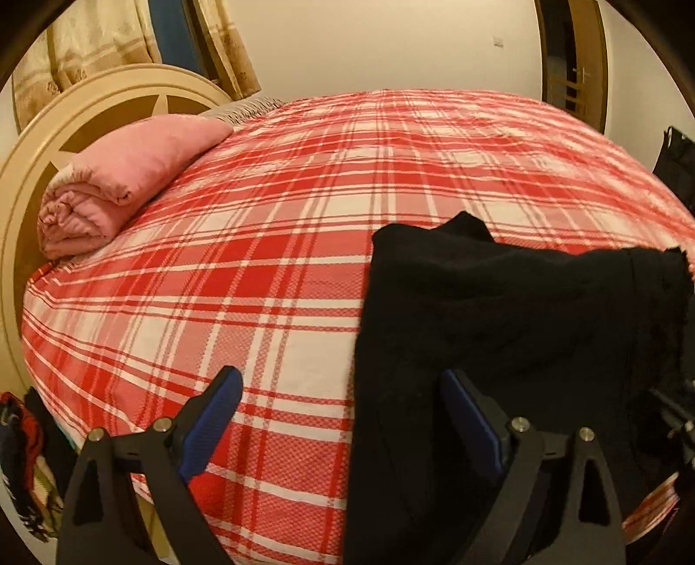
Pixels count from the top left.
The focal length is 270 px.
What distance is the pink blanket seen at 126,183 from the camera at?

Roughly 32.3 centimetres

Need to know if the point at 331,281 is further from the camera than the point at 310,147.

No

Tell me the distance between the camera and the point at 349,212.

Roughly 24.4 centimetres

